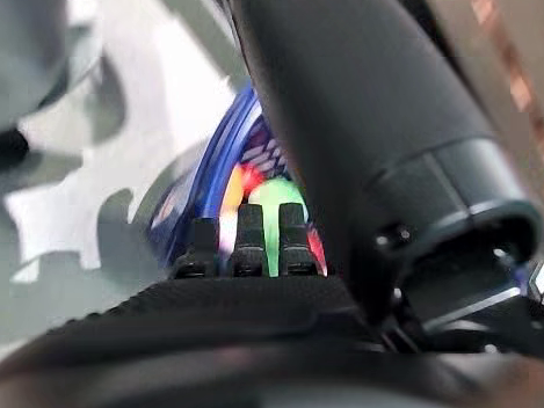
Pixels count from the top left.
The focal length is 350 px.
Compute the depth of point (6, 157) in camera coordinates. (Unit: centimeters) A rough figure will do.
It's about 46 cm away.

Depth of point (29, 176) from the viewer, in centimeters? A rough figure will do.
It's roughly 47 cm from the lens.

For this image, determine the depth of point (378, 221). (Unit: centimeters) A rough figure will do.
5 cm or so.

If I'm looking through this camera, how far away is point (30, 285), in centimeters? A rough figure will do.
About 47 cm.

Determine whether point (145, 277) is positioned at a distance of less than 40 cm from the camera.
nope

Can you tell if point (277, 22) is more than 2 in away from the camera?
yep

